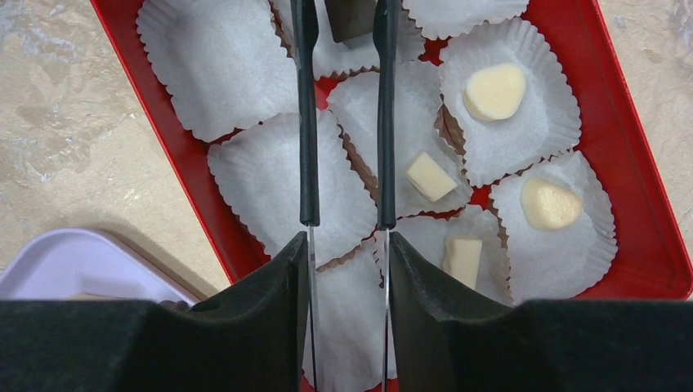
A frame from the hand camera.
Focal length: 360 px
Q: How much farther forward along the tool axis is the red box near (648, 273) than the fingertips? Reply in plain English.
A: About 0.5 centimeters along the axis.
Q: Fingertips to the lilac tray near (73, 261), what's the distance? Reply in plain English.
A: 17.4 centimeters from the fingertips.
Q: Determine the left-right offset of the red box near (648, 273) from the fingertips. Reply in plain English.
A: Roughly 16.0 centimeters to the right.
